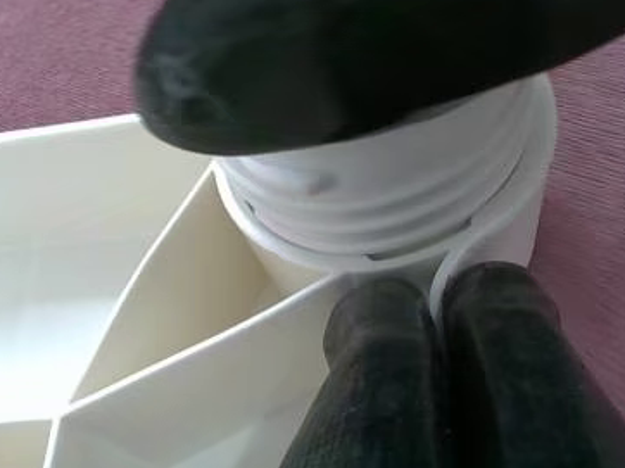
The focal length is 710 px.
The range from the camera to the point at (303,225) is 9 cm.
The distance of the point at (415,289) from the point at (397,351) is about 2 cm.
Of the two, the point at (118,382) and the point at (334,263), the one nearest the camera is the point at (334,263).
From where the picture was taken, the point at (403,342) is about 7 cm away.
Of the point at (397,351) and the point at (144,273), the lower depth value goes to the point at (397,351).
